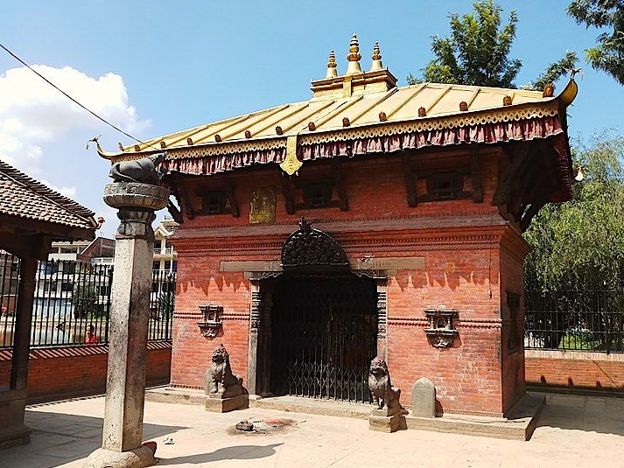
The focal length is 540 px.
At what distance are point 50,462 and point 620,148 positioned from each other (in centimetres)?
2266

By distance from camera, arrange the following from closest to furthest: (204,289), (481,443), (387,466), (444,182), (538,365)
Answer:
1. (387,466)
2. (481,443)
3. (444,182)
4. (204,289)
5. (538,365)

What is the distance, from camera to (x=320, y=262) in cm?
1063

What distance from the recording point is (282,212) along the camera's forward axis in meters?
11.5

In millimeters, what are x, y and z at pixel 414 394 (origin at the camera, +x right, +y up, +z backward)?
(1779, -2780, -9286)

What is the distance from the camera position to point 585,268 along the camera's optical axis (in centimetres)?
1730

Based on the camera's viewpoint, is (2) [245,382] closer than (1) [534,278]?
Yes

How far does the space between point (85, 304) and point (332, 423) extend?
7523mm

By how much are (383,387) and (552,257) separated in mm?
11149

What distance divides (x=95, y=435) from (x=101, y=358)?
4893 mm

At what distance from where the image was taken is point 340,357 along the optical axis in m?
11.1

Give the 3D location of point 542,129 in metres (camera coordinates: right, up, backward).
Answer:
(3.63, 1.64, -8.43)

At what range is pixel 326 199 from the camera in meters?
11.1

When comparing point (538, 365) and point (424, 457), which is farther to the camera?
point (538, 365)

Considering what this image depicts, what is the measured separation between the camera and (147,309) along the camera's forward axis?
688 centimetres

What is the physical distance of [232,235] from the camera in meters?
11.8

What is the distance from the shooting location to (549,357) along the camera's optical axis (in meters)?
15.3

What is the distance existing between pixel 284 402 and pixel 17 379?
15.4ft

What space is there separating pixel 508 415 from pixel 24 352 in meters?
8.01

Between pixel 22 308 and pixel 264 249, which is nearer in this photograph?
pixel 22 308

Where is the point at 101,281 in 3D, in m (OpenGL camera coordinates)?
(-5.21, -1.17, -13.45)

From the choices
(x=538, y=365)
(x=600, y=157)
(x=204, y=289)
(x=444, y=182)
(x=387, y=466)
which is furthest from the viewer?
(x=600, y=157)

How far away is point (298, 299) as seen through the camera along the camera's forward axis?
11.8 meters
